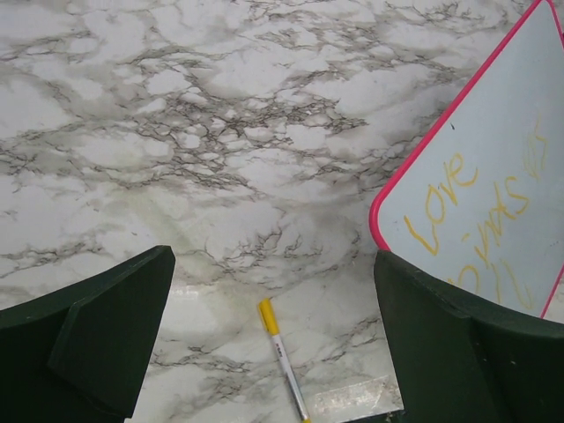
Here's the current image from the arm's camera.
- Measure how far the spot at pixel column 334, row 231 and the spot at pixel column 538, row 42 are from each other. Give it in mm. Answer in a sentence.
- The spot at pixel column 334, row 231 and the spot at pixel column 538, row 42 are 335 mm apart.
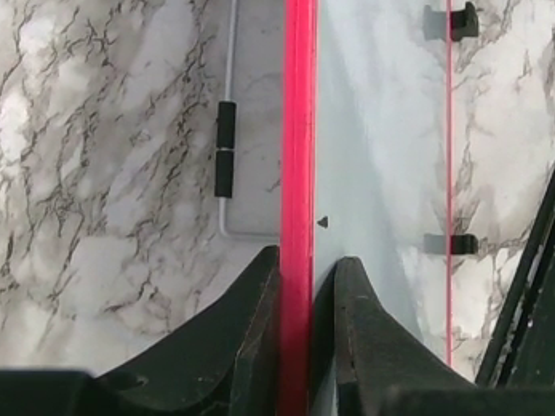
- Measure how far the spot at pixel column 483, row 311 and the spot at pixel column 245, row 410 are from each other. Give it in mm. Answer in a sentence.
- The spot at pixel column 483, row 311 and the spot at pixel column 245, row 410 are 386 mm apart.
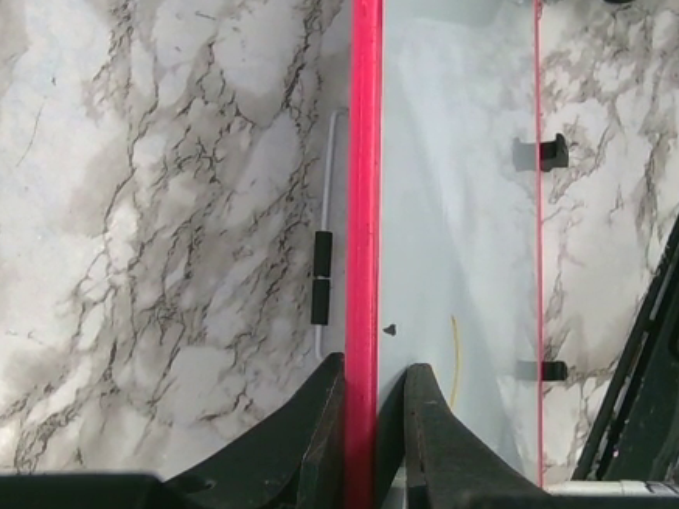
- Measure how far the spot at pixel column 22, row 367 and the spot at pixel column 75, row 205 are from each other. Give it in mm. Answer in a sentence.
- The spot at pixel column 22, row 367 and the spot at pixel column 75, row 205 are 81 mm apart.
